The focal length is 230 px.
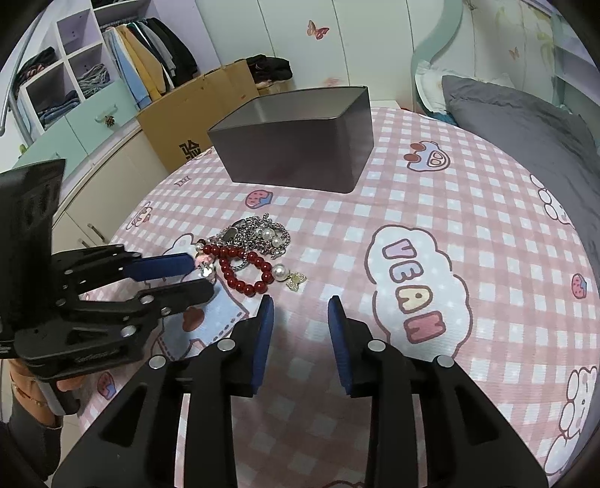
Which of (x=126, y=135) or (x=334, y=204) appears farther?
(x=126, y=135)

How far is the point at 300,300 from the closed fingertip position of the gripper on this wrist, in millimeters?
9

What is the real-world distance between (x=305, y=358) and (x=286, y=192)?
0.474 ft

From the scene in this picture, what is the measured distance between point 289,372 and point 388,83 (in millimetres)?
1449

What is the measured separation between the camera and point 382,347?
7.5 centimetres

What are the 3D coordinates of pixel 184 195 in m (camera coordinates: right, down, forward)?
(-0.144, -0.062, 0.262)

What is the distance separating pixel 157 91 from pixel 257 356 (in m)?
1.269

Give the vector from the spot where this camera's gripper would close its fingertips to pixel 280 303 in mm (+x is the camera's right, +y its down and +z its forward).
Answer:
(-12, 0, 10)

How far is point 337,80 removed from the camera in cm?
108.6

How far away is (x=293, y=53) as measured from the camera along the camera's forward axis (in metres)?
0.986

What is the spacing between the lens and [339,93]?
0.180 m

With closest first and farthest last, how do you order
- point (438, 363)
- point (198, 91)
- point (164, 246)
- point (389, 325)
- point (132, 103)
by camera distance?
point (438, 363) → point (389, 325) → point (164, 246) → point (198, 91) → point (132, 103)

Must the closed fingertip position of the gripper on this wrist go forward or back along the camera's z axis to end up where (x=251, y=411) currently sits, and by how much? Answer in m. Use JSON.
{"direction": "back", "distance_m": 0.030}

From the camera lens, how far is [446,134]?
217mm

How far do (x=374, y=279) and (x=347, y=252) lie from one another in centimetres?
2.7

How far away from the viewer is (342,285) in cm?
13.7

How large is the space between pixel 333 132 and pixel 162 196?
0.255 meters

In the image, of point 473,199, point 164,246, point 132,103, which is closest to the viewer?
point 473,199

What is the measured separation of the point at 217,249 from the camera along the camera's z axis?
17.2 centimetres

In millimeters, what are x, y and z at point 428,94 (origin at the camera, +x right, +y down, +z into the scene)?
(650, -754, 845)

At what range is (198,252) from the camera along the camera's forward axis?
0.186m

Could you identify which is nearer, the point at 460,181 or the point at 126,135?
the point at 460,181

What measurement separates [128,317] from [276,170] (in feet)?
0.549

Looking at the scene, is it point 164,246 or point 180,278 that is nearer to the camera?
point 180,278

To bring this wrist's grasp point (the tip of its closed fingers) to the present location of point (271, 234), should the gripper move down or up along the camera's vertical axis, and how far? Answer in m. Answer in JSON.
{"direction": "up", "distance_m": 0.044}

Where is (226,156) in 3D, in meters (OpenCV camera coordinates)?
(-0.074, -0.090, 0.218)

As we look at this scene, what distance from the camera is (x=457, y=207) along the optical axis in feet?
0.488
